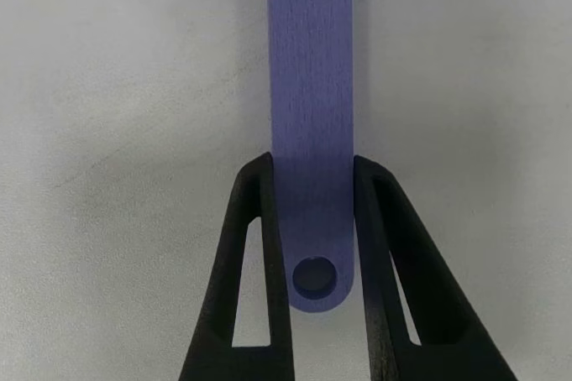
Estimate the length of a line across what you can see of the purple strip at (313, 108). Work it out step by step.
Actual size ~ 1.7 cm
Edge pixels: (271, 109), (353, 108)
Size in pixels = sqrt((353 - 271)**2 + (109 - 108)**2) = 82 px
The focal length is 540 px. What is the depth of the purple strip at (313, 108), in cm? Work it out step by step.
Depth = focal length * actual size / size in pixels = 540 * 1.7 / 82 = 11.2 cm
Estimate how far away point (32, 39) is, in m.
0.12
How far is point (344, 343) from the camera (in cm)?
13.2
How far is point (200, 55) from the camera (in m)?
0.12
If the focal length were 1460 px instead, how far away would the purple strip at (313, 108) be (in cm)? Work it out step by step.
Depth = focal length * actual size / size in pixels = 1460 * 1.7 / 82 = 30.3 cm
